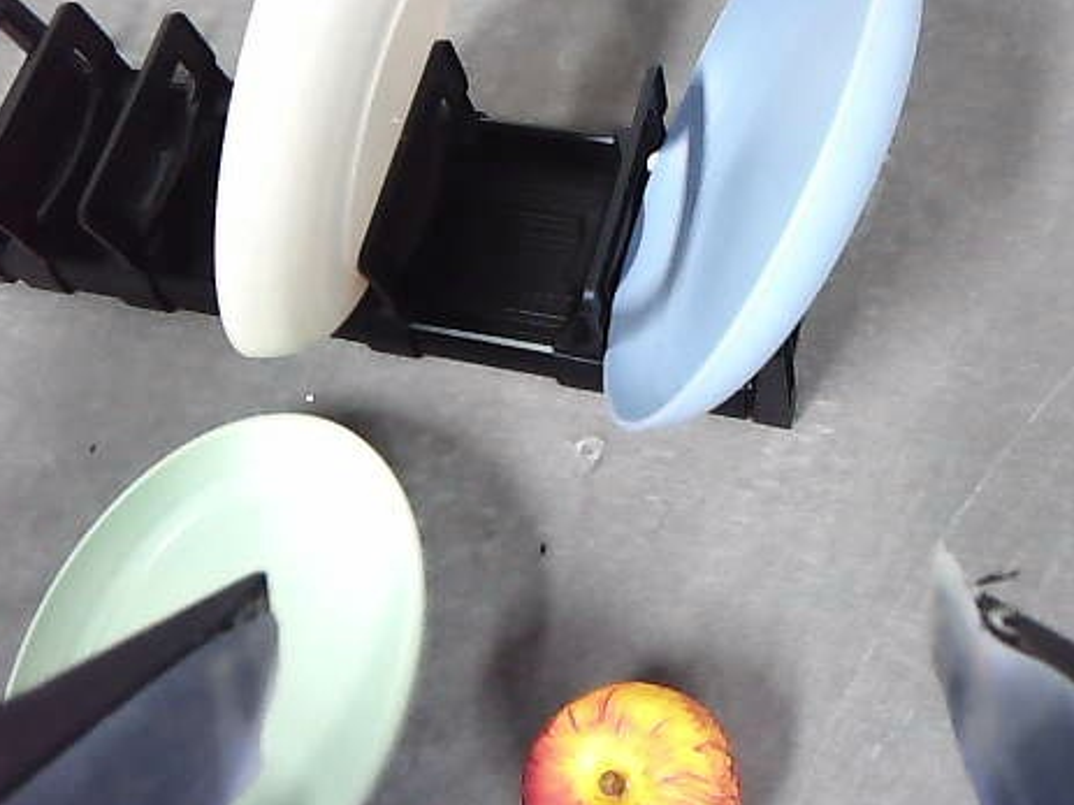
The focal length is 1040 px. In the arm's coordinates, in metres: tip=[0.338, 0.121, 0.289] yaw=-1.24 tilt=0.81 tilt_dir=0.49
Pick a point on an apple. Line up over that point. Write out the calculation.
Apple: at (632, 787)
Where the gripper would land: (717, 764)
Gap right in the picture ~ -0.027 m
Gap up in the picture ~ -0.007 m
Picture right, in the arm's axes = (cos(yaw), sin(yaw)) = (cos(-1.24), sin(-1.24)) = (0.325, -0.946)
Picture up, in the arm's axes = (-sin(yaw), cos(yaw)) = (0.946, 0.325)
Move = gap right * picture right + gap up * picture up = -0.027 * (0.325, -0.946) + (-0.007) * (0.946, 0.325) = (-0.015, 0.023) m
Goal = tip + move = (0.338, 0.121) + (-0.015, 0.023) = (0.323, 0.144) m
Length of the move = sqrt((-0.015)**2 + 0.023**2) = 0.027 m
Lined up before the move (within 0.02 m)? 0.027 >= 0.02, so no
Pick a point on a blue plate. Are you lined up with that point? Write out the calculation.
Blue plate: at (768, 147)
Where the gripper would land: (717, 764)
Gap right in the picture ~ 0.027 m
Gap up in the picture ~ 0.208 m
Picture right, in the arm's axes = (cos(yaw), sin(yaw)) = (cos(-1.24), sin(-1.24)) = (0.325, -0.946)
Picture up, in the arm's axes = (-sin(yaw), cos(yaw)) = (0.946, 0.325)
Move = gap right * picture right + gap up * picture up = 0.027 * (0.325, -0.946) + 0.208 * (0.946, 0.325) = (0.206, 0.042) m
Goal = tip + move = (0.338, 0.121) + (0.206, 0.042) = (0.544, 0.163) m
Length of the move = sqrt(0.206**2 + 0.042**2) = 0.210 m
Lined up (within 0.02 m)? 0.210 >= 0.02, so no
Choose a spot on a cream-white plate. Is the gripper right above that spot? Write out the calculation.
Cream-white plate: at (328, 91)
Where the gripper would land: (717, 764)
Gap right in the picture ~ -0.098 m
Gap up in the picture ~ 0.173 m
Picture right, in the arm's axes = (cos(yaw), sin(yaw)) = (cos(-1.24), sin(-1.24)) = (0.325, -0.946)
Picture up, in the arm's axes = (-sin(yaw), cos(yaw)) = (0.946, 0.325)
Move = gap right * picture right + gap up * picture up = -0.098 * (0.325, -0.946) + 0.173 * (0.946, 0.325) = (0.132, 0.149) m
Goal = tip + move = (0.338, 0.121) + (0.132, 0.149) = (0.470, 0.270) m
Length of the move = sqrt(0.132**2 + 0.149**2) = 0.199 m
Lined up (within 0.02 m)? 0.199 >= 0.02, so no
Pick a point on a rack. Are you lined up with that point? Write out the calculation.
Rack: at (513, 251)
Where the gripper would land: (717, 764)
Gap right in the picture ~ -0.085 m
Gap up in the picture ~ 0.220 m
Picture right, in the arm's axes = (cos(yaw), sin(yaw)) = (cos(-1.24), sin(-1.24)) = (0.325, -0.946)
Picture up, in the arm's axes = (-sin(yaw), cos(yaw)) = (0.946, 0.325)
Move = gap right * picture right + gap up * picture up = -0.085 * (0.325, -0.946) + 0.220 * (0.946, 0.325) = (0.180, 0.152) m
Goal = tip + move = (0.338, 0.121) + (0.180, 0.152) = (0.518, 0.273) m
Length of the move = sqrt(0.180**2 + 0.152**2) = 0.236 m
Lined up (within 0.02 m)? 0.236 >= 0.02, so no
